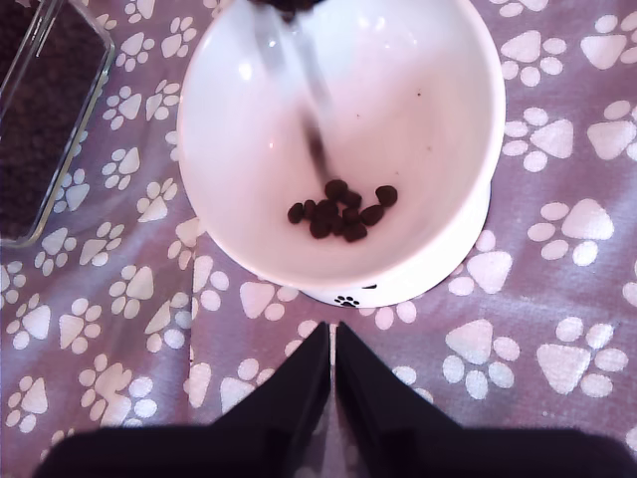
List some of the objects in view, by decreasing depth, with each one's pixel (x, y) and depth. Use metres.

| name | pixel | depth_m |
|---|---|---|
| clear glass container | [54, 69] | 0.289 |
| brown kibble piece | [296, 213] | 0.200 |
| brown kibble piece | [310, 206] | 0.200 |
| brown kibble piece | [335, 189] | 0.197 |
| brown kibble piece | [326, 209] | 0.194 |
| brown kibble piece | [350, 198] | 0.194 |
| brown kibble piece | [318, 229] | 0.193 |
| brown kibble piece | [337, 223] | 0.191 |
| white pet bowl | [416, 105] | 0.190 |
| brown kibble piece | [350, 215] | 0.190 |
| brown kibble piece | [370, 216] | 0.188 |
| brown kibble piece | [387, 195] | 0.188 |
| brown kibble piece | [357, 231] | 0.187 |

